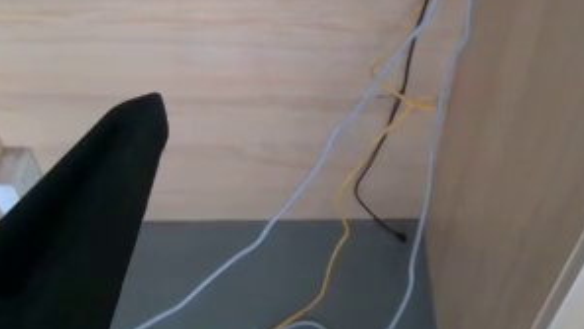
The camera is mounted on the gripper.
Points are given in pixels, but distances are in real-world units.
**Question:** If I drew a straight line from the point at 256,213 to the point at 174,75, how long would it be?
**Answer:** 354 millimeters

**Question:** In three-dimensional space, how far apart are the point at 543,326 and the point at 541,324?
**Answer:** 3 millimeters

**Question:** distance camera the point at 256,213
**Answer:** 1287 millimeters

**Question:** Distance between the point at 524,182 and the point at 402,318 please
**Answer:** 556 millimeters

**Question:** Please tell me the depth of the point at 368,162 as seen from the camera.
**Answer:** 1161 millimeters

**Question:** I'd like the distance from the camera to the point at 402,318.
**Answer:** 1151 millimeters

